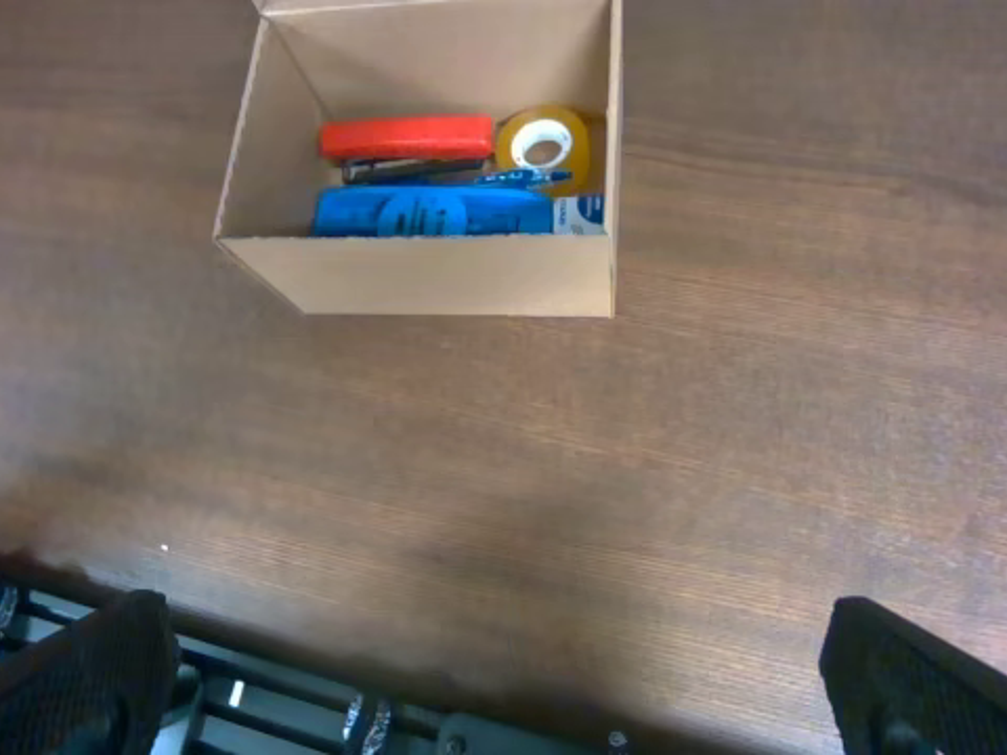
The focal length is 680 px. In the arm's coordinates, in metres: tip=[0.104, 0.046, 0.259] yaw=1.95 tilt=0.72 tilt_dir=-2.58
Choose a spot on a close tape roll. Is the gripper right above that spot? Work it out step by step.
Close tape roll: pixel (546, 124)
Spot straight below the gripper: (587, 585)
Error right in the image: about -0.018 m
Error up in the image: about 0.266 m
Image right, in the arm's axes = (cos(yaw), sin(yaw)) = (cos(1.95), sin(1.95)) = (-0.370, 0.929)
Image up, in the arm's axes = (-sin(yaw), cos(yaw)) = (-0.929, -0.370)
Move = error right * image right + error up * image up = -0.018 * (-0.370, 0.929) + 0.266 * (-0.929, -0.370) = (-0.240, -0.115) m
Target = tip + move = (0.104, 0.046) + (-0.240, -0.115) = (-0.136, -0.069) m
Length of the move = sqrt((-0.240)^2 + (-0.115)^2) = 0.266 m
Lined up (within 0.02 m)? 0.266 >= 0.02, so no
